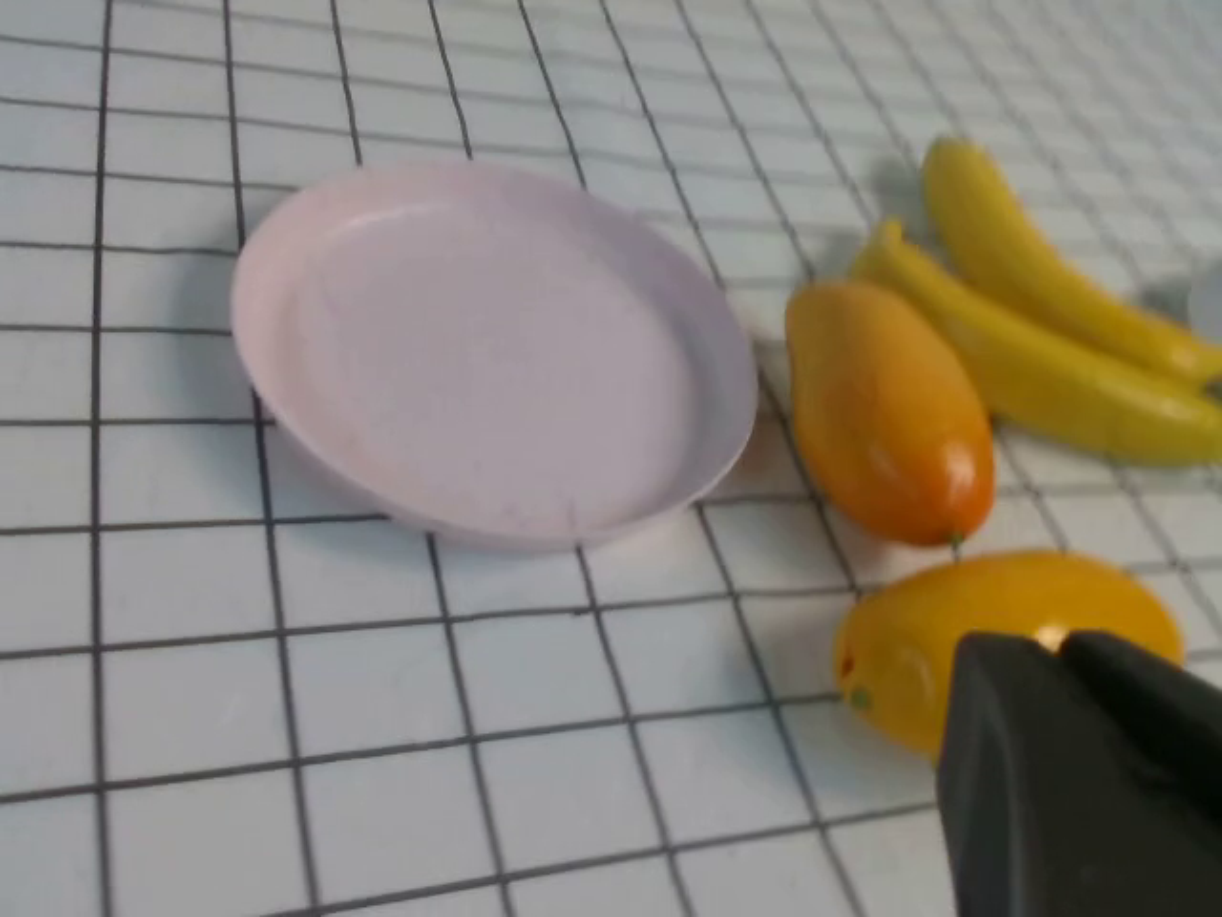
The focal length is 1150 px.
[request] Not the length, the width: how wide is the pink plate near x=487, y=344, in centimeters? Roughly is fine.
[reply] 18 centimeters
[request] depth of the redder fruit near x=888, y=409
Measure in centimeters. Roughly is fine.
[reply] 36 centimeters
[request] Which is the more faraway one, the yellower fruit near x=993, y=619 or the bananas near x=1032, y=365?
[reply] the bananas
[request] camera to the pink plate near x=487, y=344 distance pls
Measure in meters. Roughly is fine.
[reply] 0.40 meters
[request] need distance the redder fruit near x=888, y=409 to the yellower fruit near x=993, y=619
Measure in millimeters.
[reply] 78 millimeters
